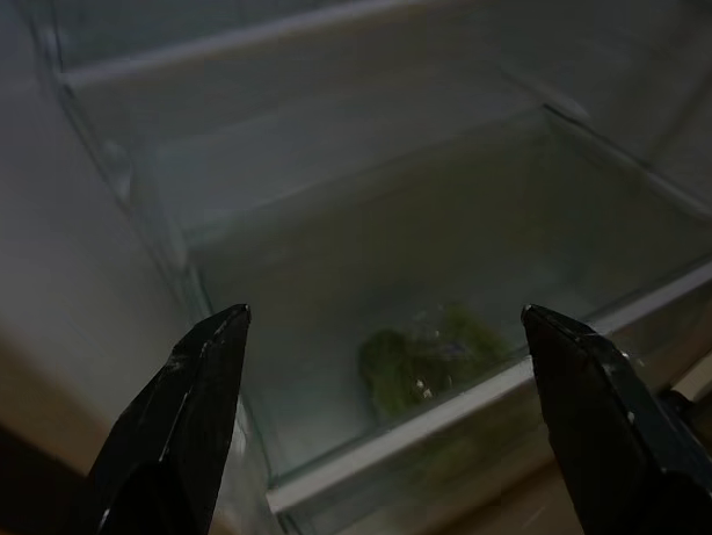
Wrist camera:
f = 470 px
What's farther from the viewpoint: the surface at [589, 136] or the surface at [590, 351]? The surface at [589, 136].
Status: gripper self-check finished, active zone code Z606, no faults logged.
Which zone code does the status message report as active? Z606
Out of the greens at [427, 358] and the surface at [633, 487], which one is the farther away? The greens at [427, 358].
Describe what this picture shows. A dim view past two dark gripper fingers into an open, clear drawer or bin holding a small green leafy-looking bundle with shiny spots, like something in a clear bag.
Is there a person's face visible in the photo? No, there is no face in view.
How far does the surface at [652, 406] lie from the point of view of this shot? Approximately 0.071 m.
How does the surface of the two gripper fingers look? They are dark and glossy, with small light specks or scuffs.
